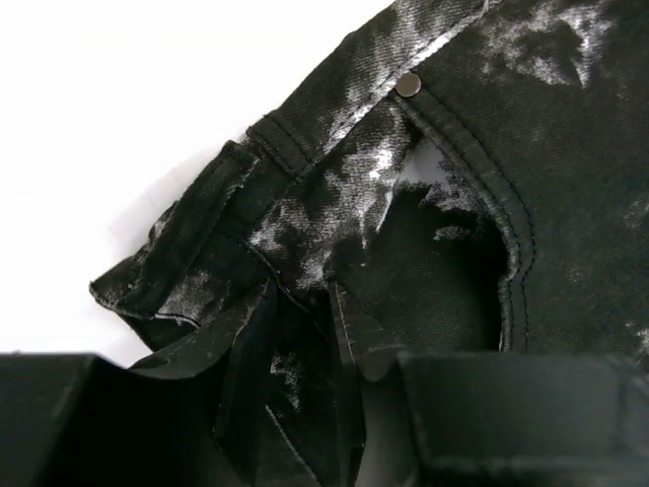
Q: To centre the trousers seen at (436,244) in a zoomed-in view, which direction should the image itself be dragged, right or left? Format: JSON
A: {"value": "left"}
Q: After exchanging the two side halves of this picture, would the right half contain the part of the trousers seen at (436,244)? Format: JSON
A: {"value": "no"}
